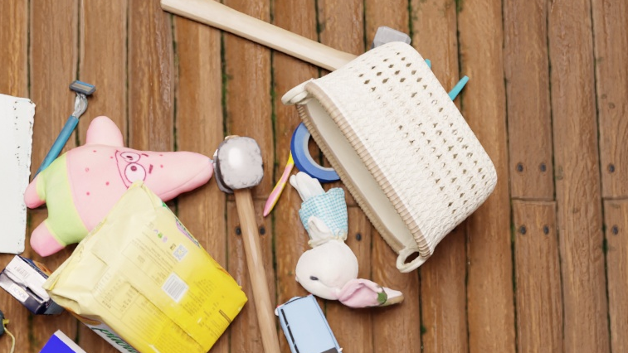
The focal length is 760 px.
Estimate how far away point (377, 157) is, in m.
0.80
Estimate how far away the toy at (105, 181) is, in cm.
92.2
